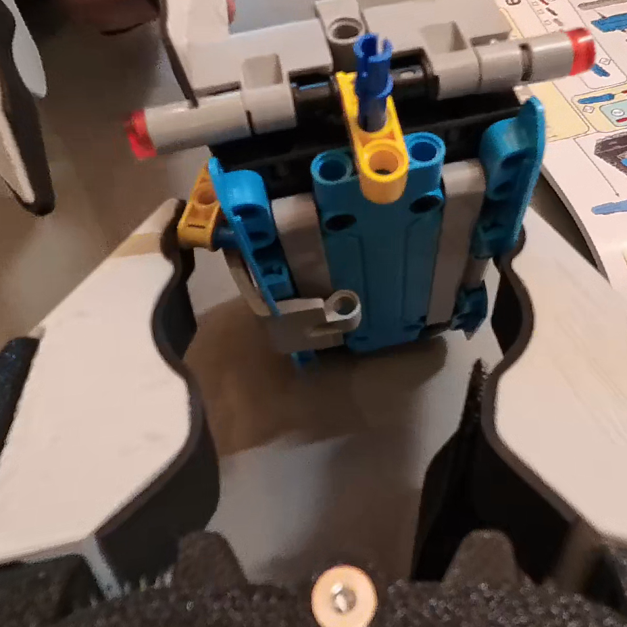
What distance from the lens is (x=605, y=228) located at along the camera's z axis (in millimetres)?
176

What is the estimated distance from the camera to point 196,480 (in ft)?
0.251

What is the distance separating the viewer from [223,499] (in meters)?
0.175

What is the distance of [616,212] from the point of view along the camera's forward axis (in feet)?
0.584

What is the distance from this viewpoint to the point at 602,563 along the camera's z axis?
6.2 cm

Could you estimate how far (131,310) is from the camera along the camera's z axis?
0.317 feet
